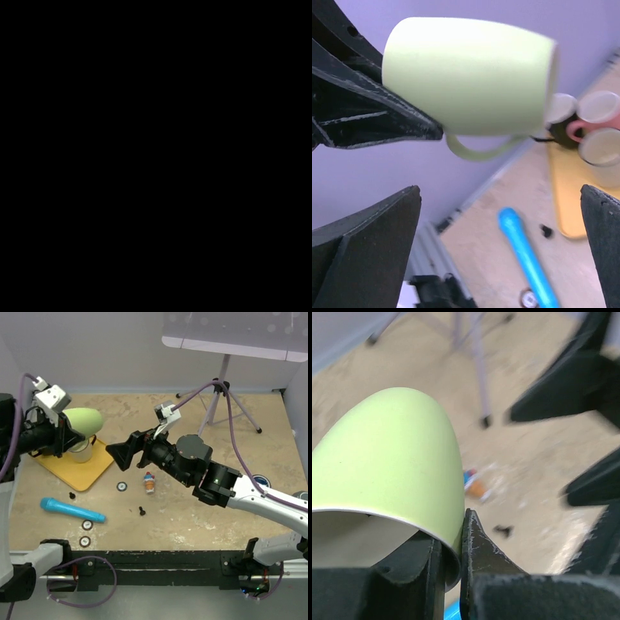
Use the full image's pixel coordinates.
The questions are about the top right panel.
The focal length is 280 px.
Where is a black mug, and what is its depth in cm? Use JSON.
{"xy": [560, 126], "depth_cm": 58.1}
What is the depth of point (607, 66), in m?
0.79
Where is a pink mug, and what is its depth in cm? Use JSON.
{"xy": [600, 112], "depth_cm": 57.2}
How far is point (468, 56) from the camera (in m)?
0.18
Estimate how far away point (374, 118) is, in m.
0.20
